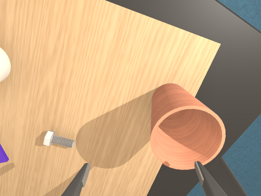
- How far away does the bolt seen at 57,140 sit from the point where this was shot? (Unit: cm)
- 26.7 centimeters
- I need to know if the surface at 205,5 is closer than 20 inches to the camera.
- yes
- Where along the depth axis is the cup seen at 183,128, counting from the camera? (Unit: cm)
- 23.0 centimeters
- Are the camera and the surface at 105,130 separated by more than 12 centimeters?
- yes
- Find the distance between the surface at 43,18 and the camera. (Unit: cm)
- 22.3 centimeters
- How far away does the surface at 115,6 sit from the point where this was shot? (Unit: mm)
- 217 millimeters
